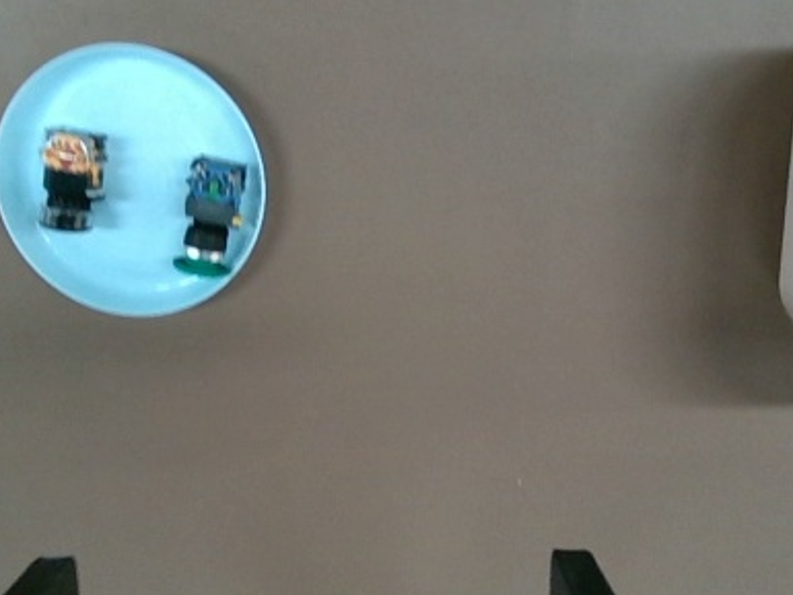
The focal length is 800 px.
Query: Before grasping the light blue plate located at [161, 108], what lateral and vertical alignment move is needed? I need it in centimetres. Tell me briefly.
Result: Shift 13.3 cm to the left and 13.9 cm up.
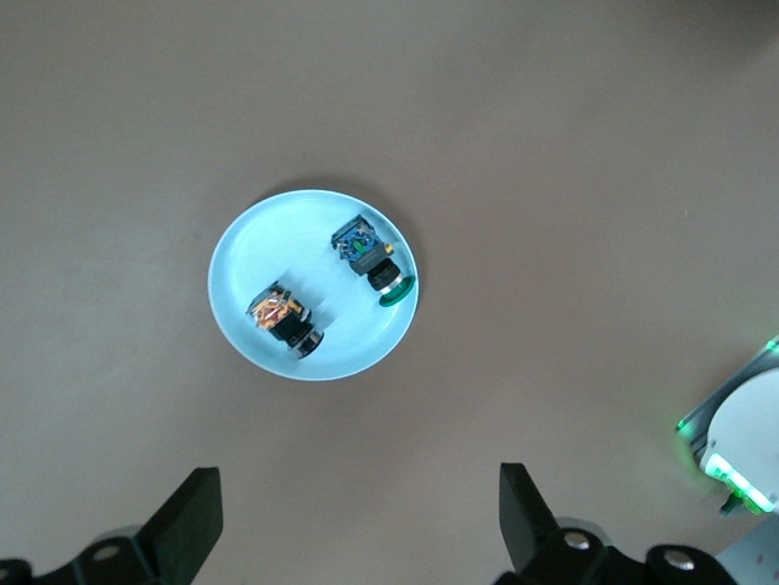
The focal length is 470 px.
Query: Before grasping the light blue plate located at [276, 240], what lateral and vertical alignment move is needed? I need it in centimetres. Tell me briefly.
Result: Shift 9.3 cm to the left and 9.0 cm up.
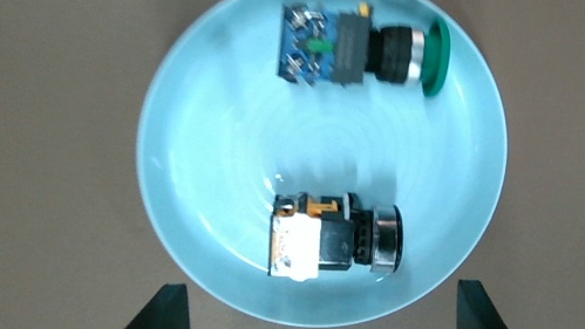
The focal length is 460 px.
Query: Before grasping the light blue plate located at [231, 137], what lateral and vertical alignment move is needed? I need it in centimetres. Tell me briefly.
Result: Shift 5.4 cm to the left and 4.6 cm up.
